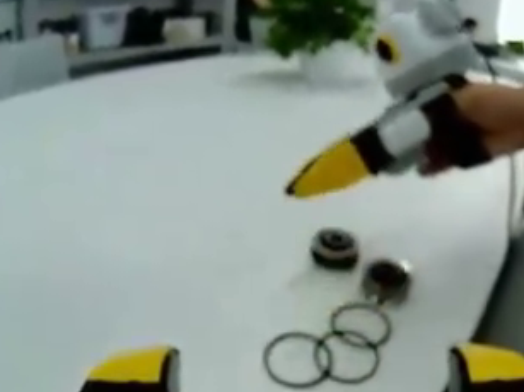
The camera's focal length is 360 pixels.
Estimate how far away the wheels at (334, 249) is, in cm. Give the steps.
True size: about 3.9 cm
Edge pixels: (311, 249), (357, 249)
Size in pixels = 357 - 311 = 46 px
Distance from the camera = focal length * true size / size in pixels = 360 * 3.9 / 46 = 30.5 cm
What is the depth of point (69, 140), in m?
0.517
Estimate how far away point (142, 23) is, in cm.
211.7
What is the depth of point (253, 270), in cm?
29.7
